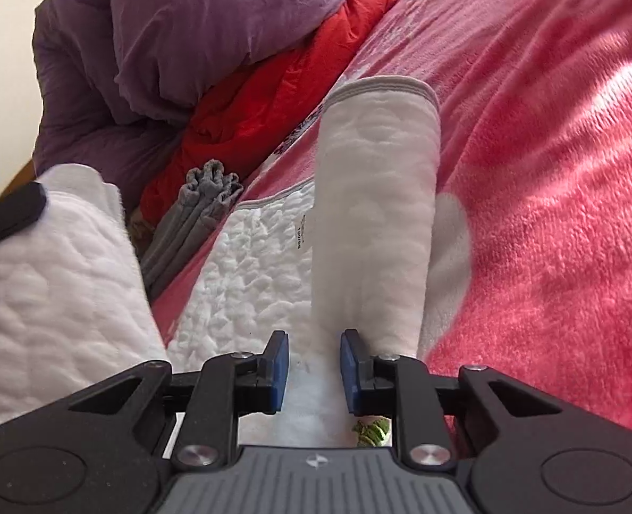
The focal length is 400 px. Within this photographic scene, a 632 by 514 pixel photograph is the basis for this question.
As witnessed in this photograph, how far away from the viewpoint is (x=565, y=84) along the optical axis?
13.8 centimetres

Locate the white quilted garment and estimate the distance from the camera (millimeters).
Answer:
(245, 292), 265 millimeters

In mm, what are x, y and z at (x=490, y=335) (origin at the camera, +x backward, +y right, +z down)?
(-119, 57, 26)

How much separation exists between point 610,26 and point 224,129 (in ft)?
1.846

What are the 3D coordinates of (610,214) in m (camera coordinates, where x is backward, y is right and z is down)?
(-0.099, 0.092, -0.013)

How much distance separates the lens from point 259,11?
0.525 metres

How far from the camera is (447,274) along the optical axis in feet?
0.495

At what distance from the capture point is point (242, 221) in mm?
344

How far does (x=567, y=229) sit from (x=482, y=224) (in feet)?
0.134

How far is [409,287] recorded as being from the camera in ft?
0.480

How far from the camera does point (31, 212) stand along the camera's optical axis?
0.353 ft

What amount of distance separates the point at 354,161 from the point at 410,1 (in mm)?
557

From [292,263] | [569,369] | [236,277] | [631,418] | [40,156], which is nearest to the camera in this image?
[631,418]

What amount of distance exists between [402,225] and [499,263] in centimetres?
4.2

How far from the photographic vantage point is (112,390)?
0.075 m

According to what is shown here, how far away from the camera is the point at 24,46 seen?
4.179 feet

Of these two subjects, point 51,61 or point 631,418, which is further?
point 51,61

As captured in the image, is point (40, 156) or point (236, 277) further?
point (40, 156)
